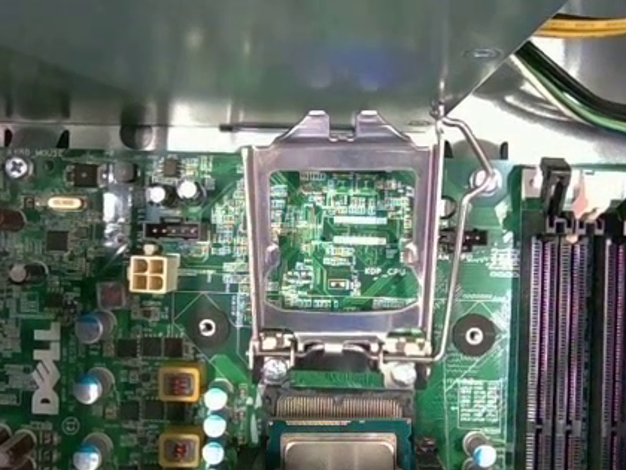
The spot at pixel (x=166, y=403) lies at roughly seventeen centimetres from the camera.
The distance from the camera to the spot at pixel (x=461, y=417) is seventeen centimetres.
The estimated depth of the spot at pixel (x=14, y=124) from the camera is eighteen centimetres.
